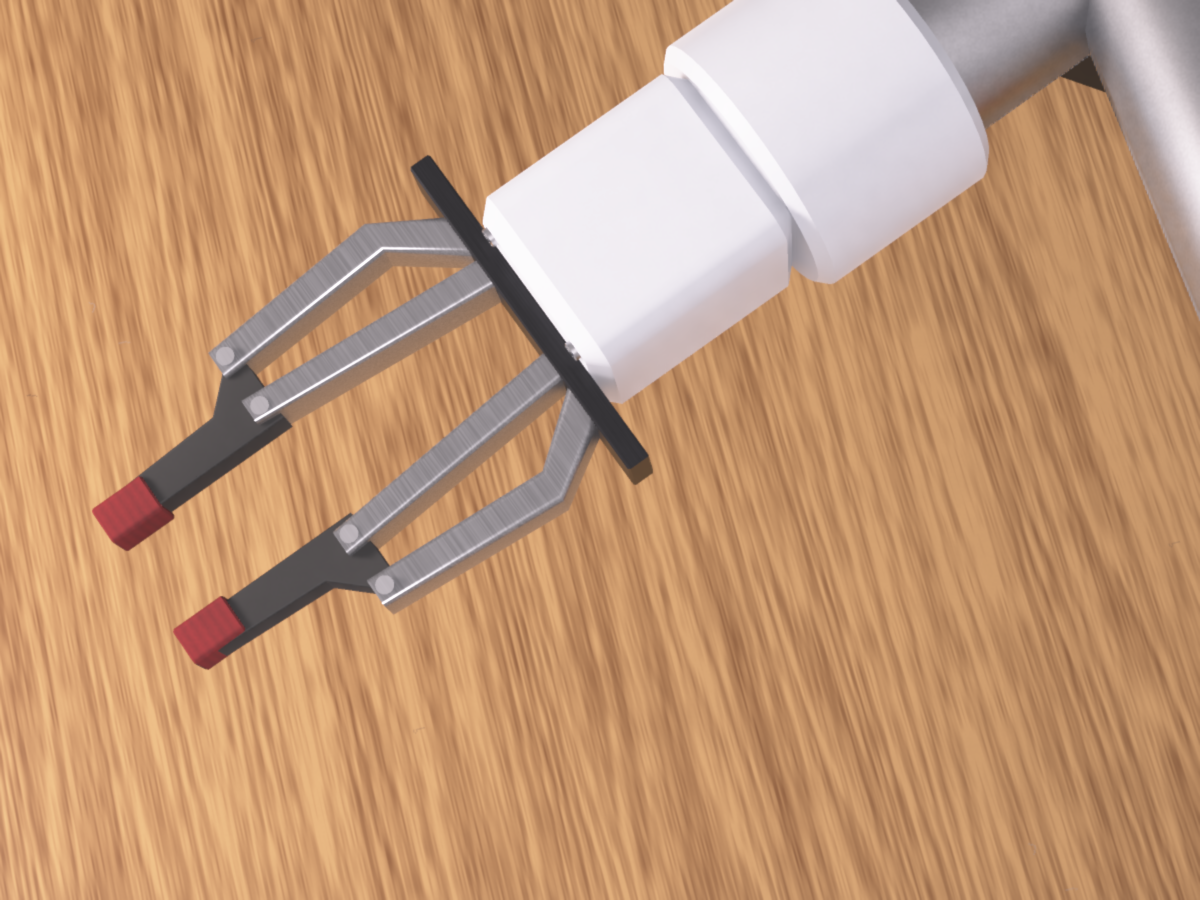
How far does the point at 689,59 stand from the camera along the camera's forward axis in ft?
2.103

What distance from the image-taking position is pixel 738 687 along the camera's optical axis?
88.2cm

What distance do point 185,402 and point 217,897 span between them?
6.57 inches

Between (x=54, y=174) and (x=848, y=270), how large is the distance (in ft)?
1.249

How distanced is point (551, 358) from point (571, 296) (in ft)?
0.069

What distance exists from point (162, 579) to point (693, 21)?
0.270 meters

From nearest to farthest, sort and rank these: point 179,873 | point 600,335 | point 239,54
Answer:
point 600,335 → point 179,873 → point 239,54

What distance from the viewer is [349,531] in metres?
0.642

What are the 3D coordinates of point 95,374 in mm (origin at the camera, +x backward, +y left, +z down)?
(-917, 170, -25)

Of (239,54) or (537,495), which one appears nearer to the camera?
(537,495)

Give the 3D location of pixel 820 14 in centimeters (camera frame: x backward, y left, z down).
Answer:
(-63.3, -5.1, -10.1)

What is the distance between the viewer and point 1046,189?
93.7 cm

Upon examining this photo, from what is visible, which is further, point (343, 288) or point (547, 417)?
point (547, 417)

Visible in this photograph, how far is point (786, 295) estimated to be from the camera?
3.035ft

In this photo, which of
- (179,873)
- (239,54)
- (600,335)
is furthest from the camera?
(239,54)

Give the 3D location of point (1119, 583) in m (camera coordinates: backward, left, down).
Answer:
(-0.892, -0.170, 0.044)

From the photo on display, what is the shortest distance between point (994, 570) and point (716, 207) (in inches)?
11.70

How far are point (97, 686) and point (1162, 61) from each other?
1.391ft

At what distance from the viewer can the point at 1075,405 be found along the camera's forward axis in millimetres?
912

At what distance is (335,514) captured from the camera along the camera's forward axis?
901 millimetres

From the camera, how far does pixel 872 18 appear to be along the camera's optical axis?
63.0 centimetres

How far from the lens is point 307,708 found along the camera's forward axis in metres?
0.880
